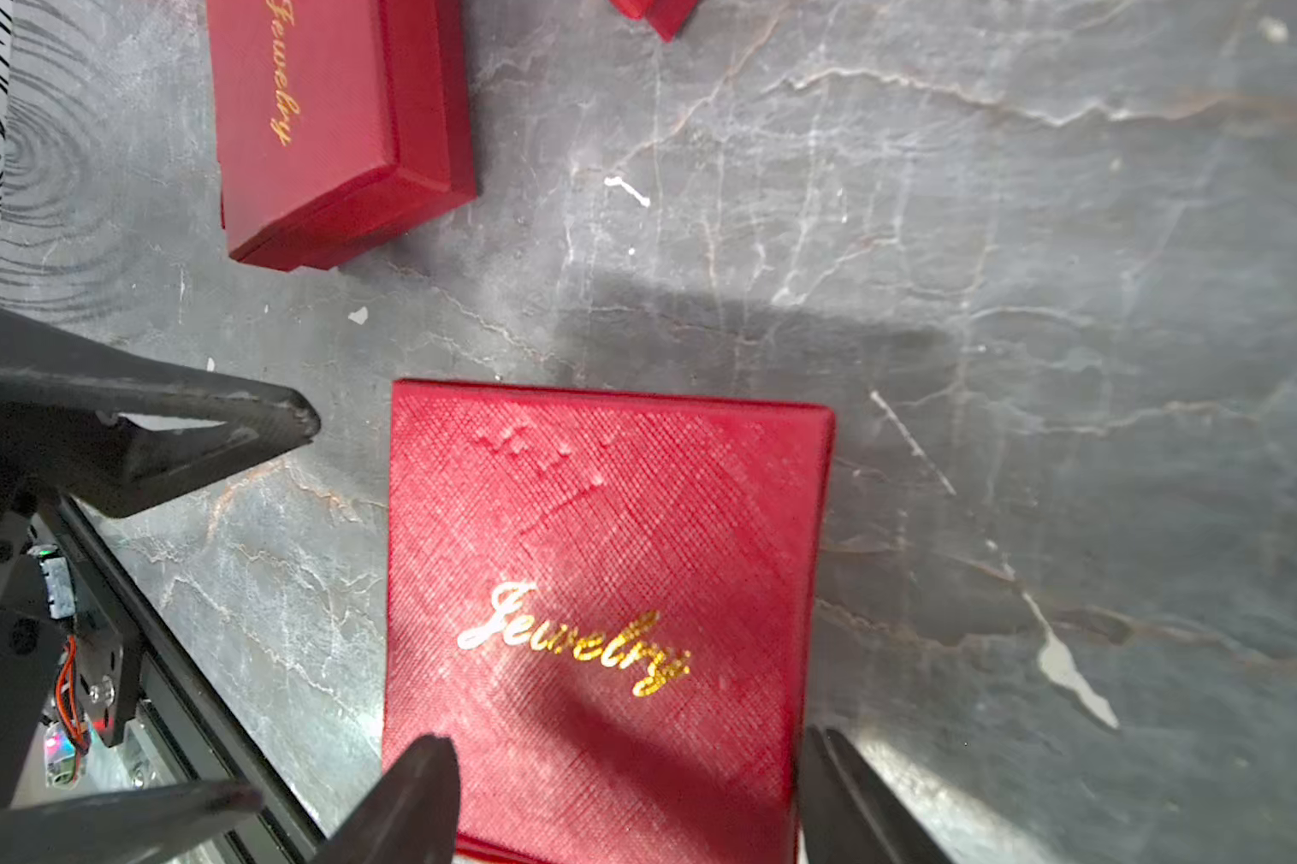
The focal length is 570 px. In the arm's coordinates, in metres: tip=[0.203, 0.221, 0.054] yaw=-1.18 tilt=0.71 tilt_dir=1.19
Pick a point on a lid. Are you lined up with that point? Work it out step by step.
Lid: at (604, 544)
Going straight down, the gripper lands at: (641, 748)
Error right in the picture ~ -0.007 m
Error up in the picture ~ 0.032 m
Picture right, in the arm's axes = (cos(yaw), sin(yaw)) = (cos(-1.18), sin(-1.18)) = (0.381, -0.925)
Picture up, in the arm's axes = (-sin(yaw), cos(yaw)) = (0.925, 0.381)
Move = error right * picture right + error up * picture up = -0.007 * (0.381, -0.925) + 0.032 * (0.925, 0.381) = (0.027, 0.019) m
New position = tip + move = (0.203, 0.221) + (0.027, 0.019) = (0.230, 0.240) m
Length of the move = sqrt(0.027**2 + 0.019**2) = 0.033 m
Lined up (within 0.02 m)? 0.033 >= 0.02, so no
